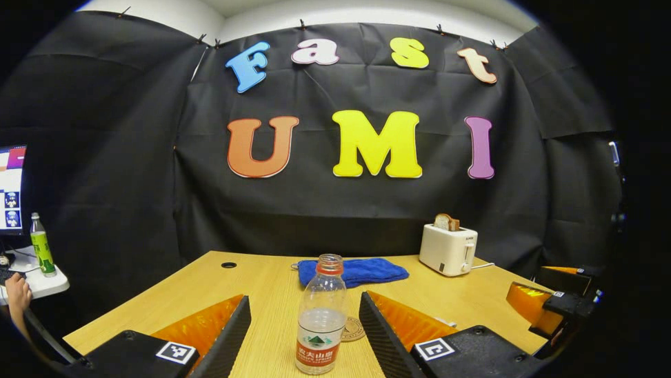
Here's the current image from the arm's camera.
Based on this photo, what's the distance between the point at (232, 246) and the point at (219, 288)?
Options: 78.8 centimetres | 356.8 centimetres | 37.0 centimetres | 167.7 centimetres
37.0 centimetres
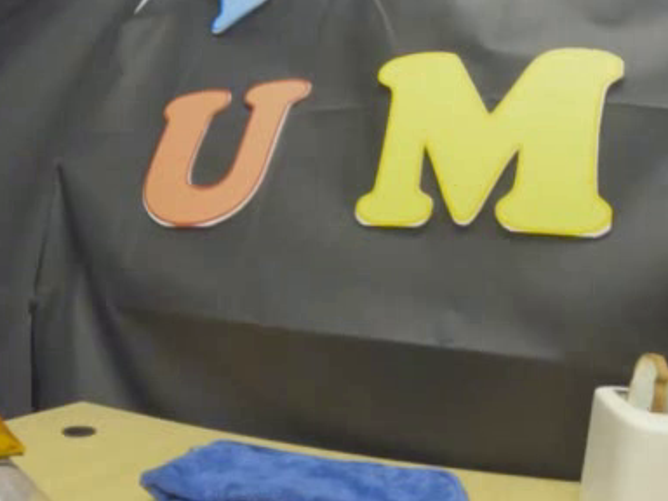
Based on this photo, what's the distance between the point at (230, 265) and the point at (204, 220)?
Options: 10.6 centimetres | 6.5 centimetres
10.6 centimetres
